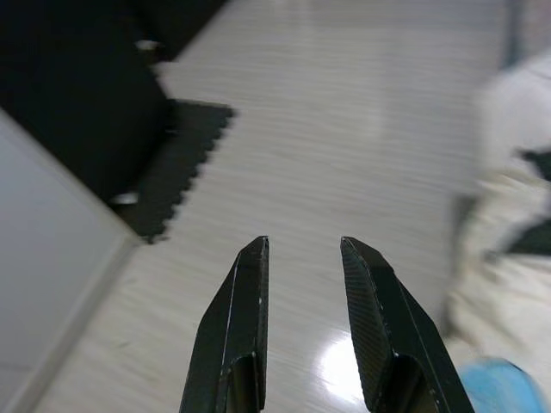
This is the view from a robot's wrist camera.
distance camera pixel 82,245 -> 34 inches
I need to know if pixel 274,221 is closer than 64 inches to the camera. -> Yes
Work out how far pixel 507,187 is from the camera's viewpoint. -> 18 inches
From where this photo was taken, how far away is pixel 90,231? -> 34 inches
